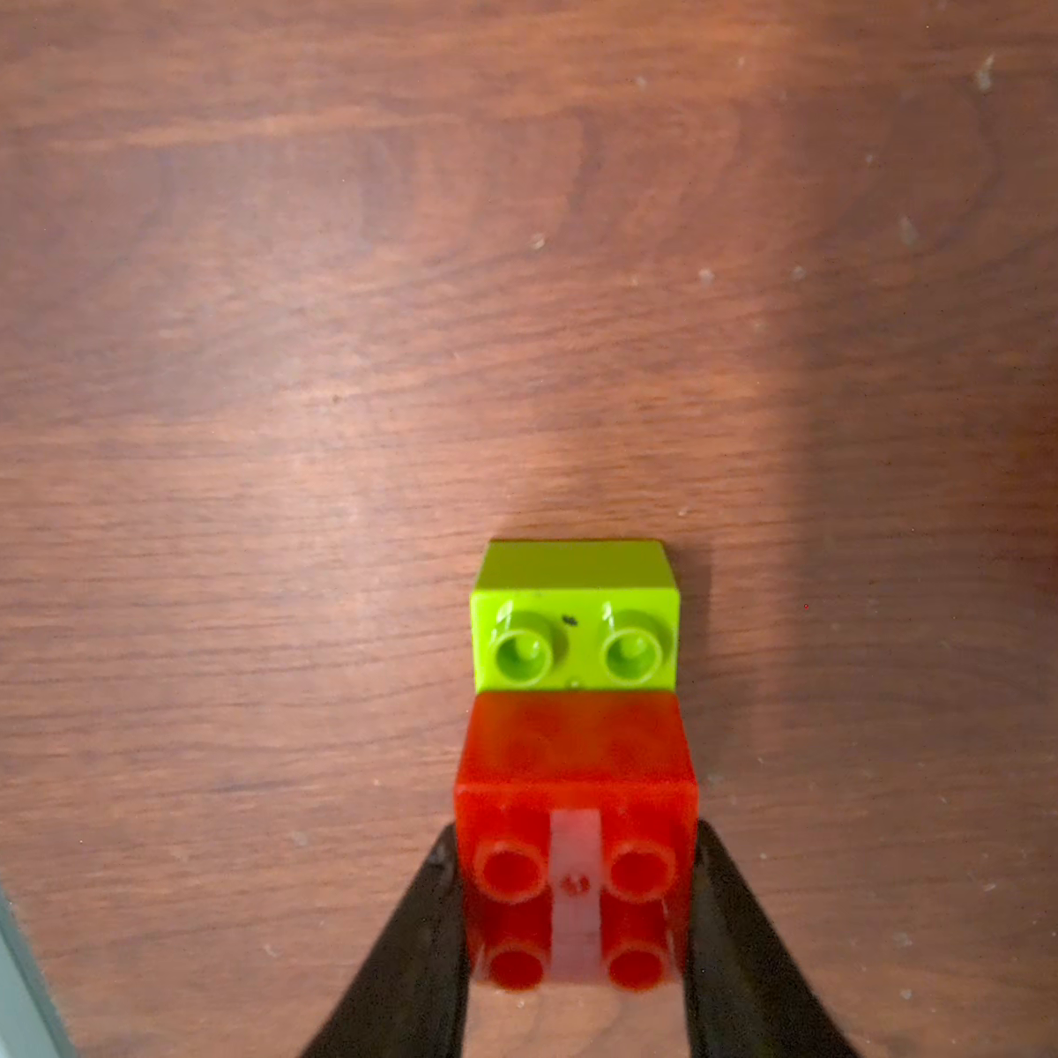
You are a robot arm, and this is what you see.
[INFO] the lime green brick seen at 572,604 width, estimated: 3.2 cm
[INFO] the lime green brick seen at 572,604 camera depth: 9.1 cm
